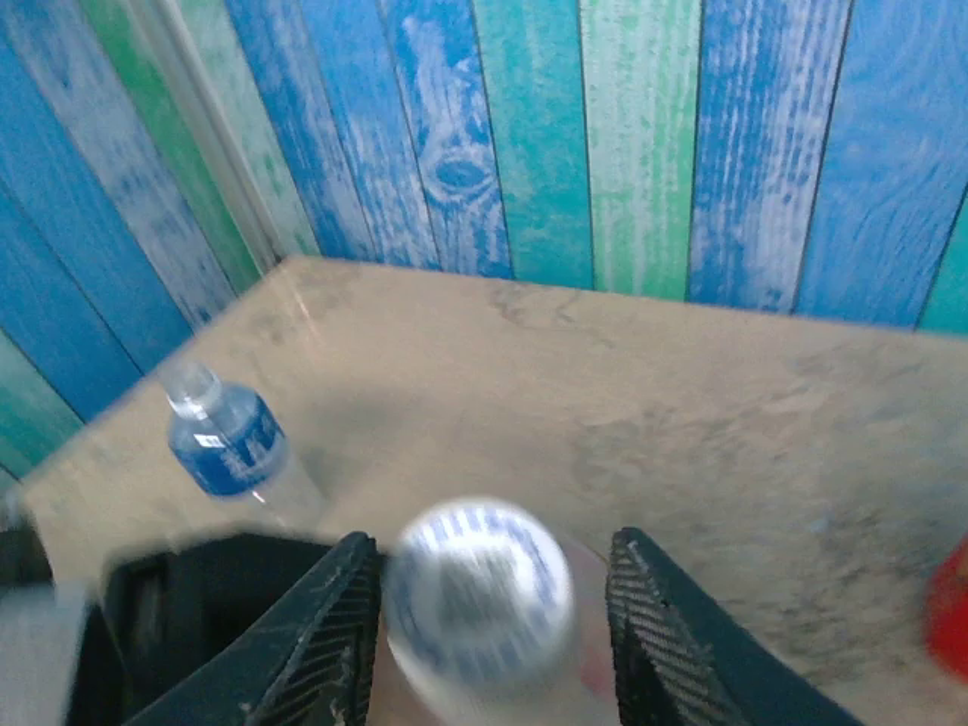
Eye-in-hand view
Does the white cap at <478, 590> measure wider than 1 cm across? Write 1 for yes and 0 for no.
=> 1
